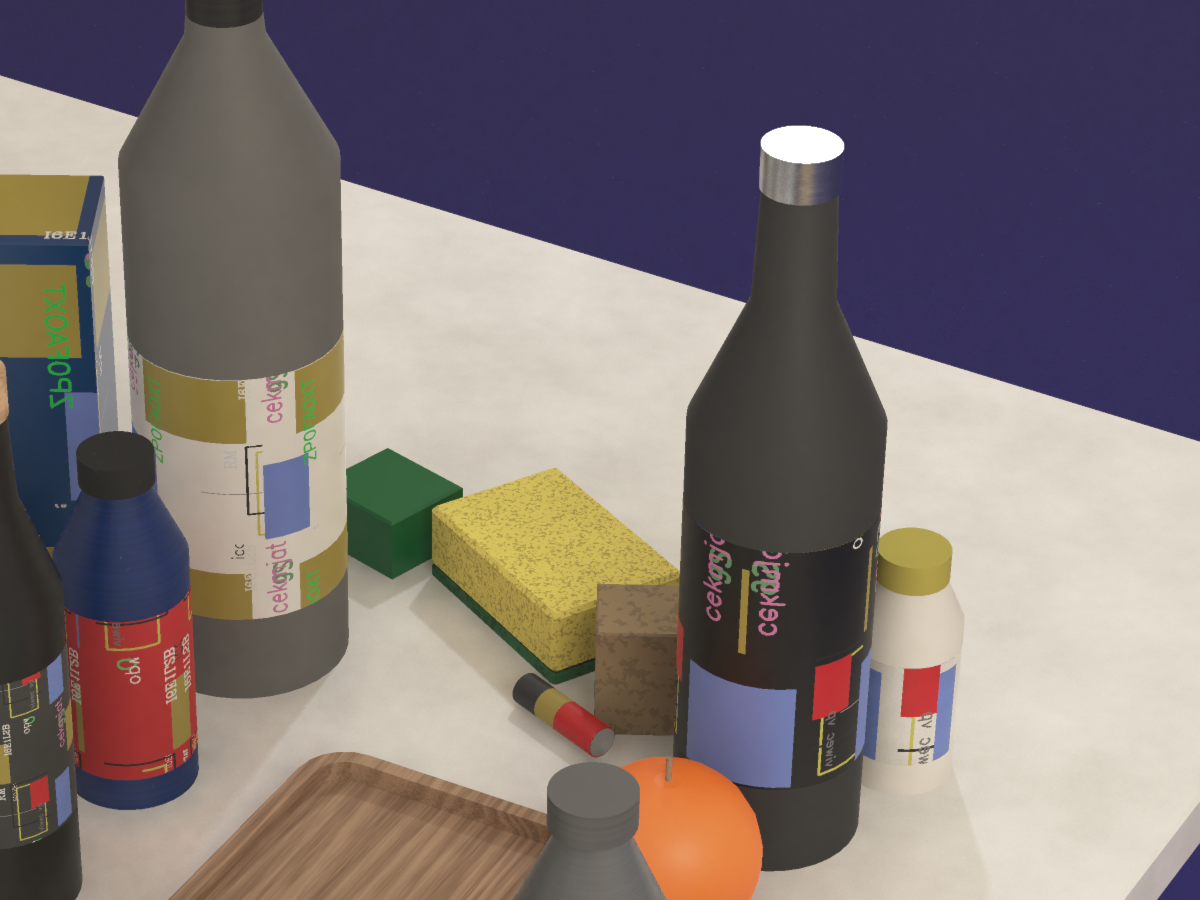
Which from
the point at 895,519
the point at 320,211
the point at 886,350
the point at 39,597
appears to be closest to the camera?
the point at 39,597

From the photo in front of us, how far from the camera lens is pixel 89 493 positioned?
1.39 meters

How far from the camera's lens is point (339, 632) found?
5.035ft

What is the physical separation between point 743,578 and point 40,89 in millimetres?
788

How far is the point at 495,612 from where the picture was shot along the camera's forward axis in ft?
5.11

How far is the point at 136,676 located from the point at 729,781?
0.780 ft

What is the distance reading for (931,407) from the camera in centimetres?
173.5

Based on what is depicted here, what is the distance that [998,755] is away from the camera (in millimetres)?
1495

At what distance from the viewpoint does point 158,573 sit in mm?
1400

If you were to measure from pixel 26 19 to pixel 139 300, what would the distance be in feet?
7.41

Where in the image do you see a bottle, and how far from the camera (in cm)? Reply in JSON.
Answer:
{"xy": [912, 665], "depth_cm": 143.6}

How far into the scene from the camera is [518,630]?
1.54 m

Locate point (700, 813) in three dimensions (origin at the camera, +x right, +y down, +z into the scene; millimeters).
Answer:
(38, 136, 1351)

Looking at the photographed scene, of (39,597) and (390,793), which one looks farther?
(390,793)

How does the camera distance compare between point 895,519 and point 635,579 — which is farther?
point 895,519

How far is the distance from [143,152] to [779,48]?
7.377ft

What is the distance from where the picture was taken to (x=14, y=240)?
145.9 cm

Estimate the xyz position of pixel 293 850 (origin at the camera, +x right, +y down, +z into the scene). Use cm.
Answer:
(-12.1, 15.8, 142.6)
